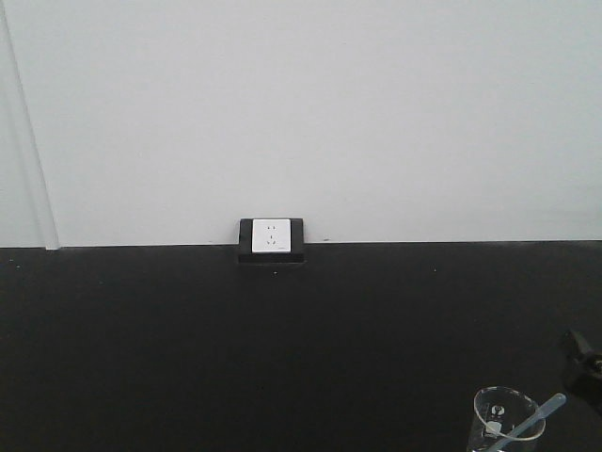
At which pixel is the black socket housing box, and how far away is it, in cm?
(274, 240), 103.6 cm
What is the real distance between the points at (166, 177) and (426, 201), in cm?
59.7
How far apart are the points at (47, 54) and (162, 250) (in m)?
0.469
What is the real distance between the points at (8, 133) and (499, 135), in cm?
105.4
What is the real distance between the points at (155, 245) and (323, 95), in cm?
52.0
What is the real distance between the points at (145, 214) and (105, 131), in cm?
20.0
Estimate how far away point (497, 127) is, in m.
1.019
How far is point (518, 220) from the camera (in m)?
1.115
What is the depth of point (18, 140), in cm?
98.0
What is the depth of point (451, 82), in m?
0.973
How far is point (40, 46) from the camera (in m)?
0.907
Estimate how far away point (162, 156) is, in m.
1.013
